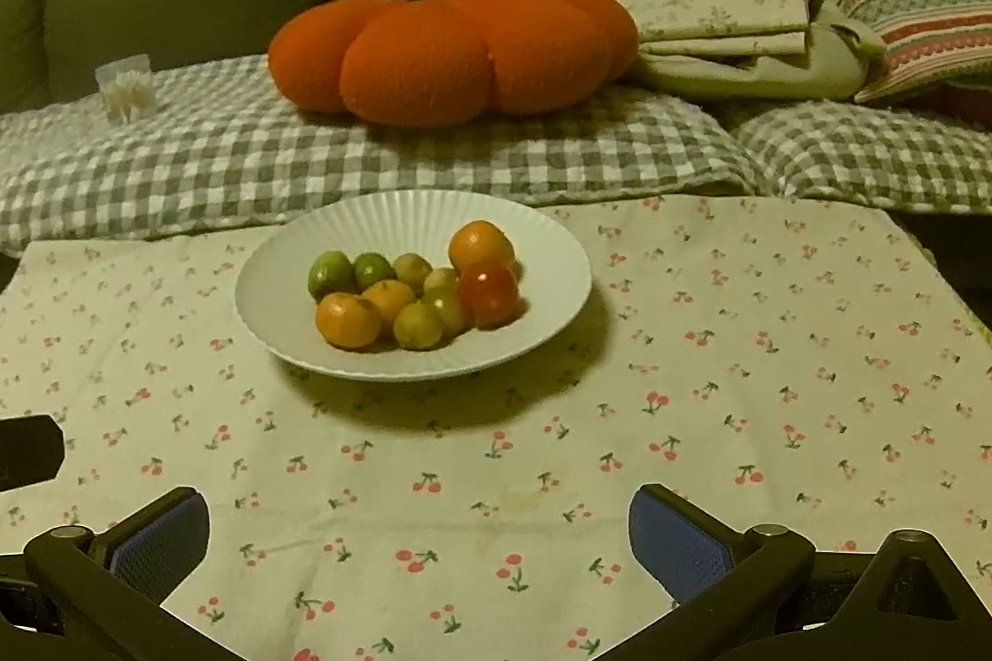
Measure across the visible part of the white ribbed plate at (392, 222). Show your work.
Real span ≈ 20.8 cm
Edges: (236, 285), (590, 285)
Span in the image = 590 - 236 = 354 px
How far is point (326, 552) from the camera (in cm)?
27.0
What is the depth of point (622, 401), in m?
0.327
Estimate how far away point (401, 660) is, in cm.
22.3
